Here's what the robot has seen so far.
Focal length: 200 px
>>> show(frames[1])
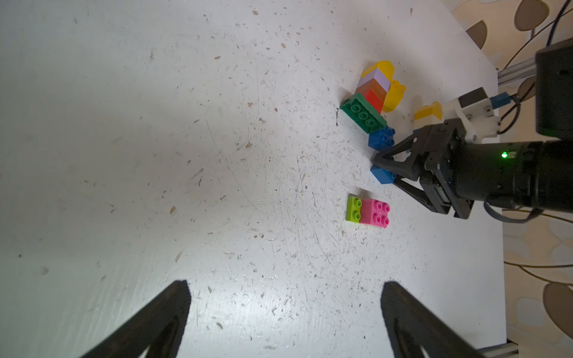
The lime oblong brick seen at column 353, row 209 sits 273mm from the camera.
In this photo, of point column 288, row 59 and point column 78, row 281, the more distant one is point column 288, row 59.
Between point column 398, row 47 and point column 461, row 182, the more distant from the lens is point column 398, row 47.
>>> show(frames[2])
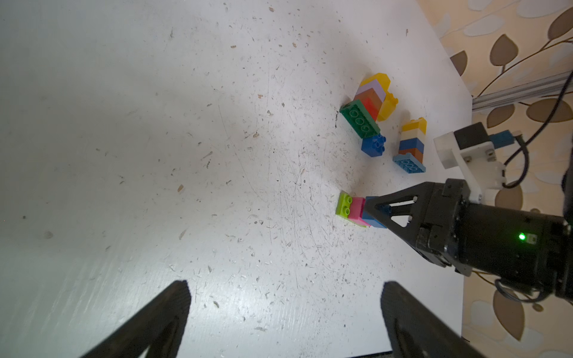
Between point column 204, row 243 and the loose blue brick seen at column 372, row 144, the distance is 273mm.
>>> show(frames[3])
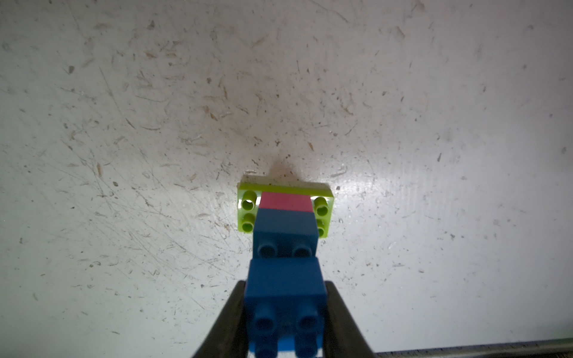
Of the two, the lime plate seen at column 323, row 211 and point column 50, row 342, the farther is point column 50, row 342.
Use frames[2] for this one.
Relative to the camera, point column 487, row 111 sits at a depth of 698mm.
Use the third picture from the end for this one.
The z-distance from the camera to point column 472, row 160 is 202mm.
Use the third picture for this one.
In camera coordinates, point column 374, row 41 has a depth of 105mm.
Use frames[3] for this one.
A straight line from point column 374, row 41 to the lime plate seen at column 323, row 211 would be 94mm long.
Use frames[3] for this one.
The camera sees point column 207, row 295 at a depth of 177mm.
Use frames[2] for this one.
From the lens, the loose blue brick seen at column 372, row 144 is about 317mm away.
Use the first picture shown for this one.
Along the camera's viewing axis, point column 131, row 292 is 160mm out.
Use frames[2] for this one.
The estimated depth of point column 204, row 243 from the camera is 191mm.
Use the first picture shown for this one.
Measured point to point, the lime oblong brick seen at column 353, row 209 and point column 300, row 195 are 83mm apart.
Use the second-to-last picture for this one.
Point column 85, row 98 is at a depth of 149mm.
